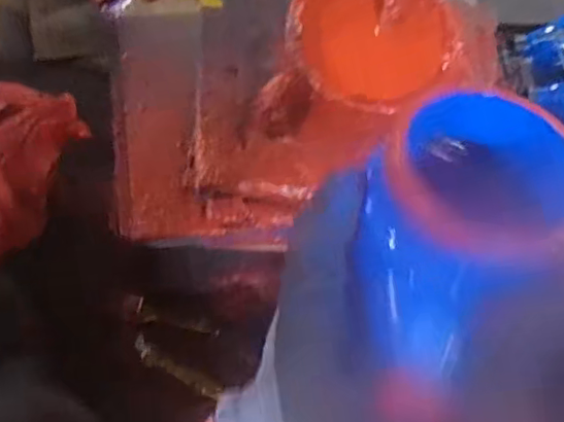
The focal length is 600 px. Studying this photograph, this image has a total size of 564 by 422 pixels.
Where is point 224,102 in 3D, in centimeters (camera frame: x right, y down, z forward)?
(-5.4, -9.6, 54.2)

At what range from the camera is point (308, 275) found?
10.16 inches

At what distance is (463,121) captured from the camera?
243 mm

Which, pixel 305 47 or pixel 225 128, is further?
pixel 225 128

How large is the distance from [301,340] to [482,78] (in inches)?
17.27

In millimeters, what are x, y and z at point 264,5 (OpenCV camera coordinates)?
(-20, -199, 608)

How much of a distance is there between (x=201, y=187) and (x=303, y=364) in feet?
0.93

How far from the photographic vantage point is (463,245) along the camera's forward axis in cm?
24.0

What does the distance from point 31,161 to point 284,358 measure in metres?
0.46

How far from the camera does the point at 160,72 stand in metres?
0.60

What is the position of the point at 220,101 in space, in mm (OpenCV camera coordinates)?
(-57, -97, 542)

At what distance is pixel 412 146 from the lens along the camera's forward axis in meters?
0.24

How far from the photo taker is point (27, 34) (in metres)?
0.86

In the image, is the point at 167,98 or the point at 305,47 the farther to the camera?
the point at 167,98

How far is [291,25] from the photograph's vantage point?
48.0 cm

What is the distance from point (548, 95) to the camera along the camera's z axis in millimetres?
738

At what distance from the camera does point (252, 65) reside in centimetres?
56.7

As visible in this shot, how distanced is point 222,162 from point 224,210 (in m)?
0.04

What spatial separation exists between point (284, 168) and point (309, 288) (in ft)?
0.92
